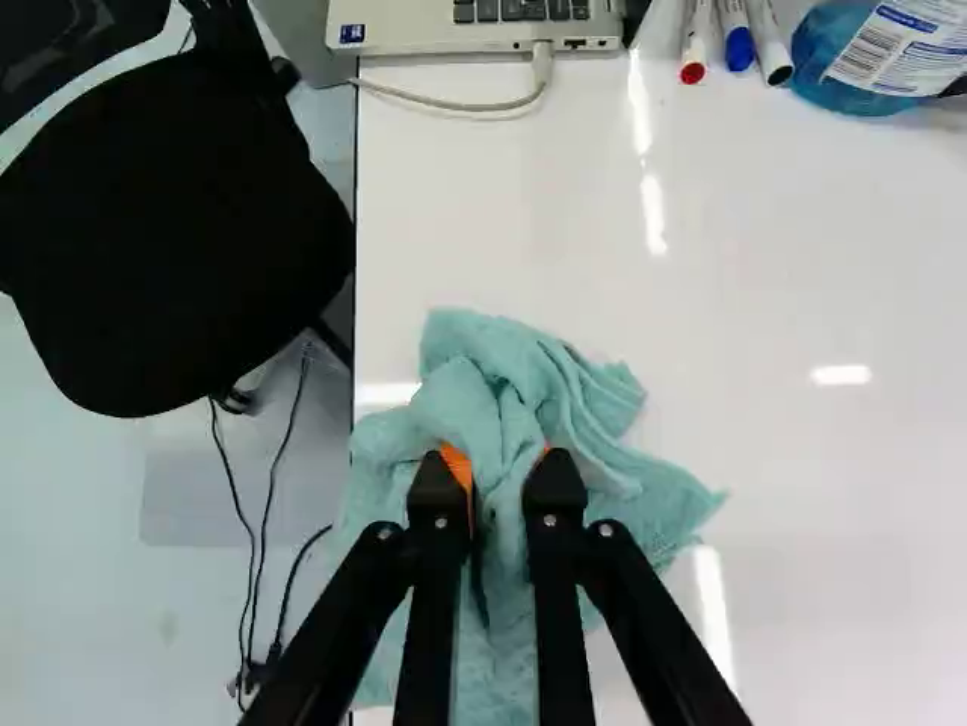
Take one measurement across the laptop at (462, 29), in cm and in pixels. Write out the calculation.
Real span ≈ 21.9 cm
Edges: (325, 29), (623, 29)
Span in pixels = 623 − 325 = 298 px
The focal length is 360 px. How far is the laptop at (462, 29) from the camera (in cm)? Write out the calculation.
Depth = focal length × real span / span in pixels = 360 × 21.9 / 298 = 26.5 cm
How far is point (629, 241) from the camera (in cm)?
23.6
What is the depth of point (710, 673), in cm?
8.3
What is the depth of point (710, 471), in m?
0.207
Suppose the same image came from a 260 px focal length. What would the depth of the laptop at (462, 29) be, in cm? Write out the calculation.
Depth = focal length × real span / span in pixels = 260 × 21.9 / 298 = 19.1 cm
